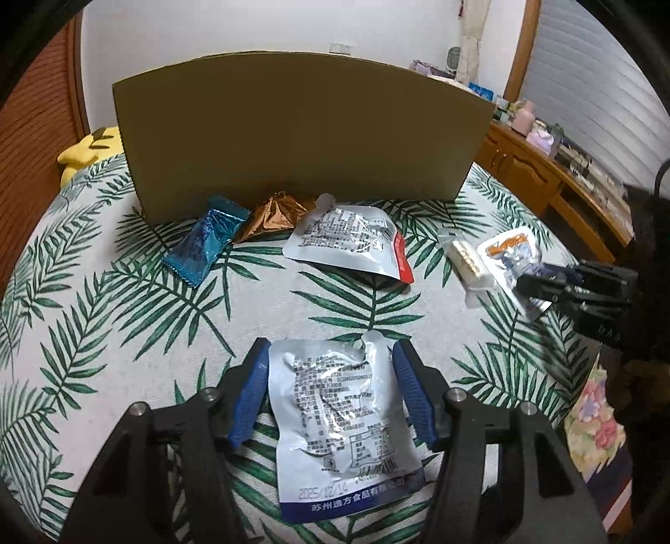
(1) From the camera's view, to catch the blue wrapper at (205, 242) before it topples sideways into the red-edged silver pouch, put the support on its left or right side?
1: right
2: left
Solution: 1
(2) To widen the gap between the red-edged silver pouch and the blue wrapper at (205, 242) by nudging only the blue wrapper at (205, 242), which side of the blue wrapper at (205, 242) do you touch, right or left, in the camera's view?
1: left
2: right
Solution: 2
